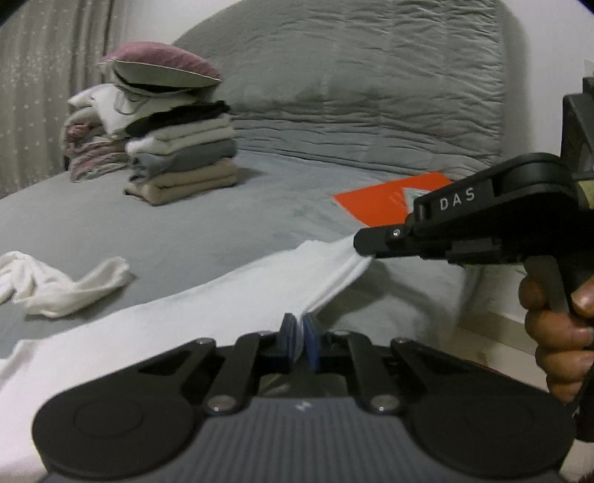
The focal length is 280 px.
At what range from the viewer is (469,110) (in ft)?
1.33

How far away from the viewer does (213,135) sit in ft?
1.52

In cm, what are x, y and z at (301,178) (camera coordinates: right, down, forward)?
(-0.6, -14.5, 51.2)

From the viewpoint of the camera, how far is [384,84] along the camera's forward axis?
483 mm

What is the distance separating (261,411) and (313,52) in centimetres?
77.4

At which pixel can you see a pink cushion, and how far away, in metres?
(163, 69), 0.638 metres

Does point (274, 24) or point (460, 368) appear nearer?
point (460, 368)

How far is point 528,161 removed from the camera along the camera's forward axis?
0.08 meters

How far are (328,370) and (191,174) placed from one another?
0.45 meters

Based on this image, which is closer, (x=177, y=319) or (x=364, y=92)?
(x=177, y=319)

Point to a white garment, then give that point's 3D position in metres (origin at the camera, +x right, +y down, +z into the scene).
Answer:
[208,308], at (-0.067, 0.038, 0.181)

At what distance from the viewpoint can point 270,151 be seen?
27.52 inches

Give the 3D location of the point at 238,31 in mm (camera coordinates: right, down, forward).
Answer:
(-245, -822, 745)

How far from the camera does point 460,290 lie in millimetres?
247

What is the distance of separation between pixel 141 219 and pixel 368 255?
1.111 feet

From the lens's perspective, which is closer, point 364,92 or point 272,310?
point 272,310

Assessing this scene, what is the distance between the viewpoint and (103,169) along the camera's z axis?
752 mm

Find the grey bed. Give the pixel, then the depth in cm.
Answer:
(230, 227), 32.2 cm

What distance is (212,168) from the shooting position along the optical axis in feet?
1.56

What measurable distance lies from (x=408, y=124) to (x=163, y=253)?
1.634ft
